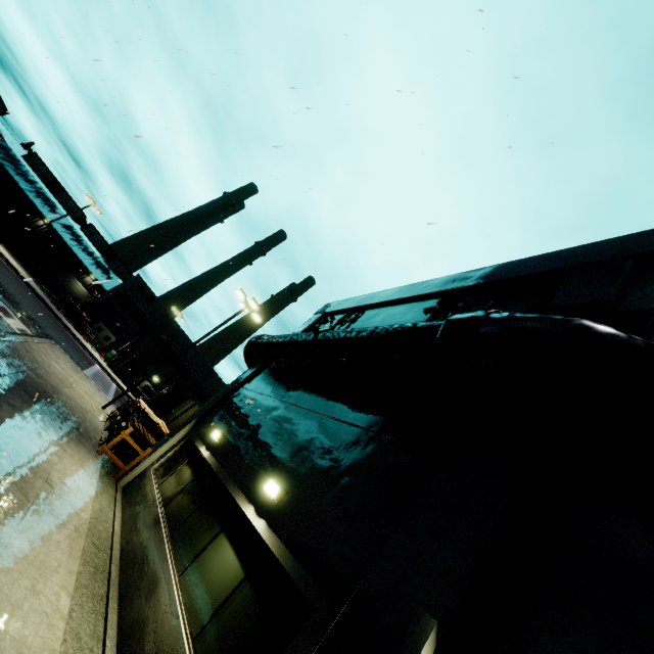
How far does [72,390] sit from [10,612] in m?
12.9

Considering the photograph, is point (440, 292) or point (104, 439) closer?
point (440, 292)

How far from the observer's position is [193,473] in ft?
29.8

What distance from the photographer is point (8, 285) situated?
2231 centimetres

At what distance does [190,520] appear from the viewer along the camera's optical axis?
717cm

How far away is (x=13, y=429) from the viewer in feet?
23.5

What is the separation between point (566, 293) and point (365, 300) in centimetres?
756

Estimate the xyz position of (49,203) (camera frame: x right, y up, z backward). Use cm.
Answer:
(-3908, 1735, -4606)

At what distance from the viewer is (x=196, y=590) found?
210 inches

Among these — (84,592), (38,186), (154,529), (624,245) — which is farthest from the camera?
(38,186)

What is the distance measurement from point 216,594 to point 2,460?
461 cm

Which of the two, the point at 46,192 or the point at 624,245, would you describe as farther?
the point at 46,192

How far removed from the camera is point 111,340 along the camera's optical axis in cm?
4462

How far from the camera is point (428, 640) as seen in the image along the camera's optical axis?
2861 millimetres

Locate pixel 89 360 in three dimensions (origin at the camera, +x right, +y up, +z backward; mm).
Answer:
(-21899, -3061, -30141)

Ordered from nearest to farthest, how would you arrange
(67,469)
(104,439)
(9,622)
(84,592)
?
(9,622), (84,592), (67,469), (104,439)

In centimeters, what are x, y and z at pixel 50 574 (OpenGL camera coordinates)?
(-409, -367, -484)

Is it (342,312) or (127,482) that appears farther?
(342,312)

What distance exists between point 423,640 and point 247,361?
12146 mm

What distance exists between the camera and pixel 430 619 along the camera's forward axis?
297 centimetres

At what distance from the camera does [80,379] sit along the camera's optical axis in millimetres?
17797

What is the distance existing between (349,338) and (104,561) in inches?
271

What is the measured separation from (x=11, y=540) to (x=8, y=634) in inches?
59.5
